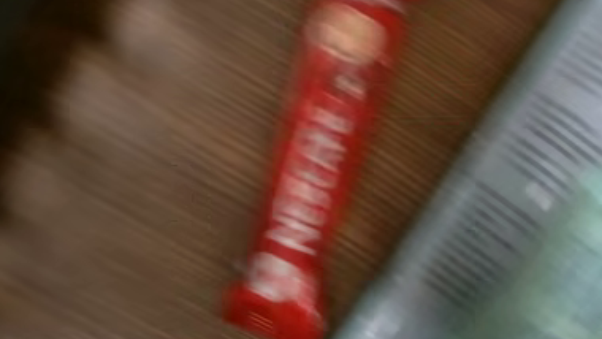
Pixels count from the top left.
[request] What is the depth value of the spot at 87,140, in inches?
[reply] 7.2 inches
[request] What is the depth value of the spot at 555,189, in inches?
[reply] 6.6 inches
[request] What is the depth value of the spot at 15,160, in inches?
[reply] 7.2 inches
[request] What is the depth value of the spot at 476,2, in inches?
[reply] 7.3 inches
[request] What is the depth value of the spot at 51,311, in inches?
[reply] 7.1 inches
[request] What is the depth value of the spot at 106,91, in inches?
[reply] 7.3 inches
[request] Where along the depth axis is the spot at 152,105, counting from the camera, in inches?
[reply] 7.2 inches
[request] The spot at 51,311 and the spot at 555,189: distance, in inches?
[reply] 7.0 inches
